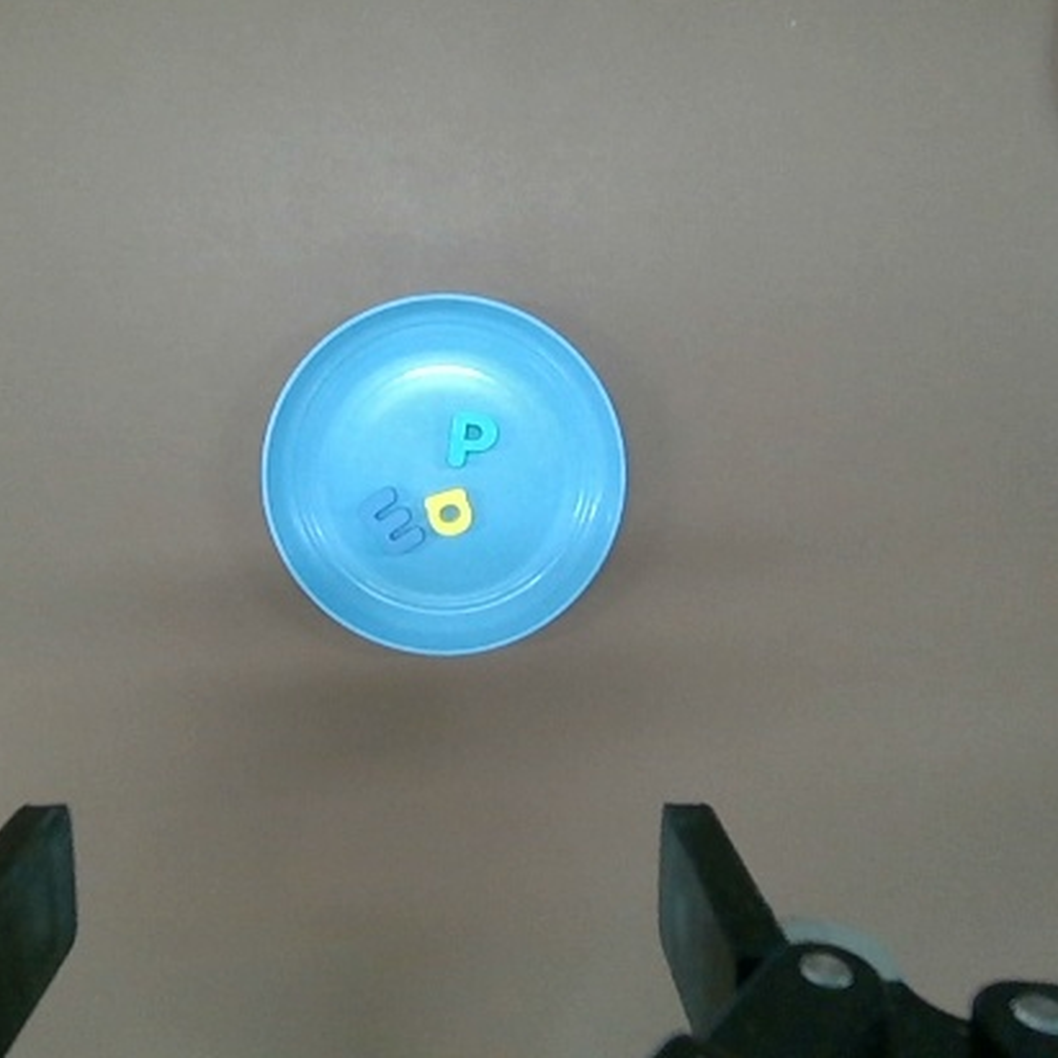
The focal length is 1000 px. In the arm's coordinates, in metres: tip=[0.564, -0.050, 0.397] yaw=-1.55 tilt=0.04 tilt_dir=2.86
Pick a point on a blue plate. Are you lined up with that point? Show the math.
Blue plate: at (444, 446)
Spot straight below the gripper: (423, 472)
Error right in the image ≈ 0.012 m
Error up in the image ≈ 0.015 m
Image right, in the arm's axes = (cos(yaw), sin(yaw)) = (cos(-1.55), sin(-1.55)) = (0.021, -1.000)
Image up, in the arm's axes = (-sin(yaw), cos(yaw)) = (1.000, 0.021)
Move = error right × image right + error up × image up = 0.012 × (0.021, -1.000) + 0.015 × (1.000, 0.021) = (0.015, -0.012) m
Target = tip + move = (0.564, -0.050) + (0.015, -0.012) = (0.579, -0.062) m
Length of the move = √(0.015² + (-0.012)²) = 0.019 m
Lined up (within 0.02 m)? 0.019 < 0.02, so yes
